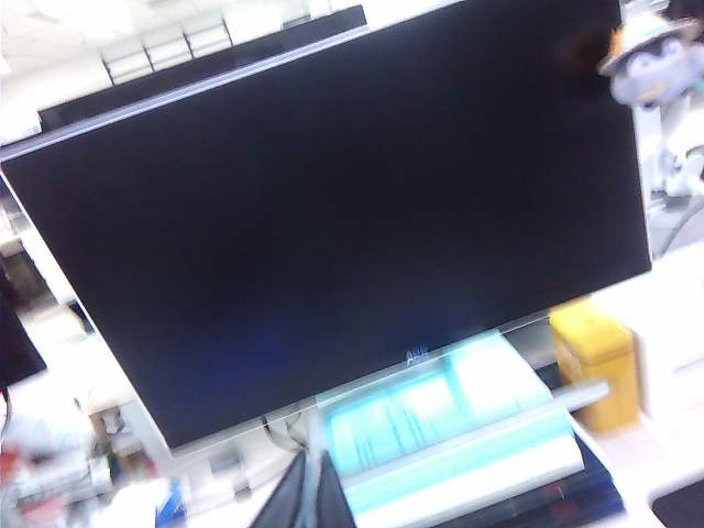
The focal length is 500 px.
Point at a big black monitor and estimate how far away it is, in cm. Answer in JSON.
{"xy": [331, 219], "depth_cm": 44.6}
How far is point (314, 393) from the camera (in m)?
0.52
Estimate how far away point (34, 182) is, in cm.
38.6
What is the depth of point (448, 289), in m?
0.50
